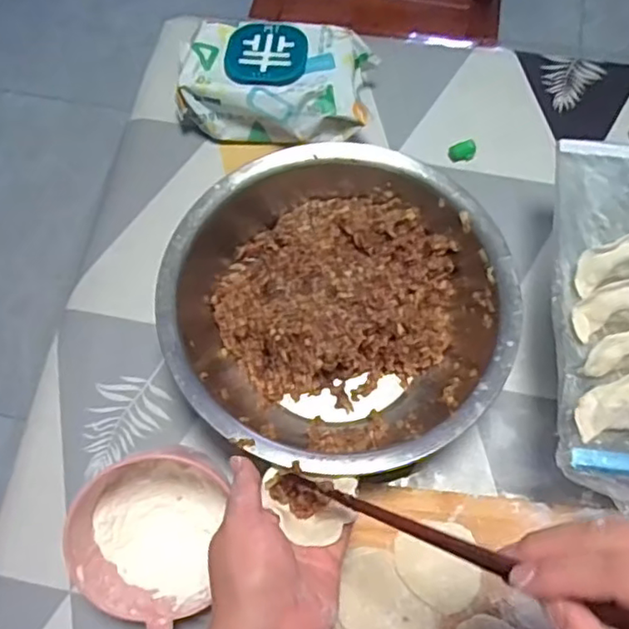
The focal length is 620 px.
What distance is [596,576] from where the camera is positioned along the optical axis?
252mm

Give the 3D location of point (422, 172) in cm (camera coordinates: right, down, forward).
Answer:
(9.0, -11.8, 51.5)

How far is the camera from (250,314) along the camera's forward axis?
1.723 ft

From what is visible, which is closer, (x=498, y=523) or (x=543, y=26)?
(x=498, y=523)

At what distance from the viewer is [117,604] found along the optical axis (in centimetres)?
42.7

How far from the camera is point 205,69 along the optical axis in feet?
1.980

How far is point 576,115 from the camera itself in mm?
667

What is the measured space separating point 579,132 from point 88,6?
1.484 meters

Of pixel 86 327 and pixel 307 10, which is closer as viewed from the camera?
pixel 86 327

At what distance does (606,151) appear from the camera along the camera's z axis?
50.9cm

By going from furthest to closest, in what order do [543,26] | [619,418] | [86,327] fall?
[543,26] → [86,327] → [619,418]

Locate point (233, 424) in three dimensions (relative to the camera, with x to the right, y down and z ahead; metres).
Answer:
(-0.057, 0.077, 0.431)

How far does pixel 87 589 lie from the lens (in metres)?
0.420

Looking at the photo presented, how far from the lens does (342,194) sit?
1.832 feet

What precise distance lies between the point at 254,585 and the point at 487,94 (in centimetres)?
56.9

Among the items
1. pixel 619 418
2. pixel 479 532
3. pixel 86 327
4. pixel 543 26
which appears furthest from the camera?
pixel 543 26

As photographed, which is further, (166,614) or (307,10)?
(307,10)

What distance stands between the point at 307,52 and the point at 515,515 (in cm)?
46.2

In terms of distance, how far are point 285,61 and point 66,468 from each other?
1.383 feet

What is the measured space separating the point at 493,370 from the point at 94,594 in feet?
1.049

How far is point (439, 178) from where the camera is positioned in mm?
515

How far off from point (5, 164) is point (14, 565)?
4.294ft

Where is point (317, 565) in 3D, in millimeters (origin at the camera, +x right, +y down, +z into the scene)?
(2, 153, 378)
